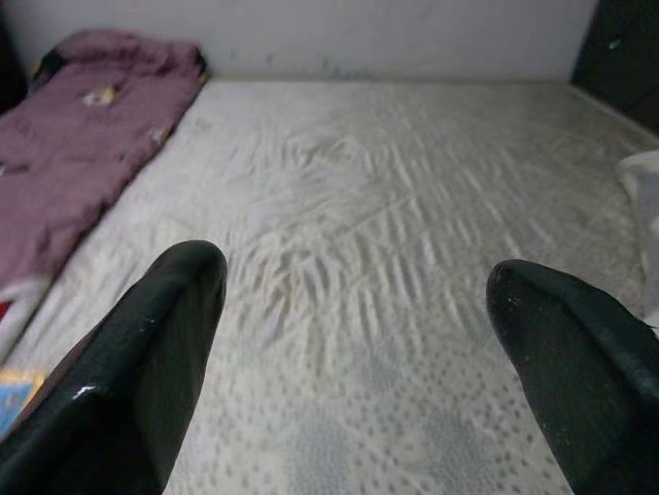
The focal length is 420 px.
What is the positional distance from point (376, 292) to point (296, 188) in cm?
31.6

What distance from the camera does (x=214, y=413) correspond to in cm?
46.2

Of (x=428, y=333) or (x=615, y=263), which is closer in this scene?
(x=428, y=333)

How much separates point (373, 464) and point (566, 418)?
0.398 metres

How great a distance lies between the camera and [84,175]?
0.814 meters

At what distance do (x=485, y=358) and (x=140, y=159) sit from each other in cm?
76.6

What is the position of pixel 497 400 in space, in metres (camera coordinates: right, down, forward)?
(0.191, 0.177, 0.481)

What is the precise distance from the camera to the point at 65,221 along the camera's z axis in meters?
0.683

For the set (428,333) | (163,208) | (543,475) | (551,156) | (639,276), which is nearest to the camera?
(543,475)

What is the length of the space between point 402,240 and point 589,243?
0.324m

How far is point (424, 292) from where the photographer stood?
617 millimetres

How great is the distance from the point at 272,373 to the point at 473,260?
368 mm

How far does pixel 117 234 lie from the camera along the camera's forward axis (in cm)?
69.6

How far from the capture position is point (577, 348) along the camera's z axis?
0.070 meters

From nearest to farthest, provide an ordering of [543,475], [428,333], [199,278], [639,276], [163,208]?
[199,278] → [543,475] → [428,333] → [639,276] → [163,208]

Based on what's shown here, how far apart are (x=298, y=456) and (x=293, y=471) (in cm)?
1.6

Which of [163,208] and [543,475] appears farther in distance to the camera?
[163,208]

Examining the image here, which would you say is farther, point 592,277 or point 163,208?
point 163,208

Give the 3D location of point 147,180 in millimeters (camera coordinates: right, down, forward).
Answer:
(-369, -132, 839)

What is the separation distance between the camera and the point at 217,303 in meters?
0.100

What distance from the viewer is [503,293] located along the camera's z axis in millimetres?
96

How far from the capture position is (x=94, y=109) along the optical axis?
3.515 feet

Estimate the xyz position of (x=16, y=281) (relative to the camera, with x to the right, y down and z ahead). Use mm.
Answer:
(-440, 47, 585)
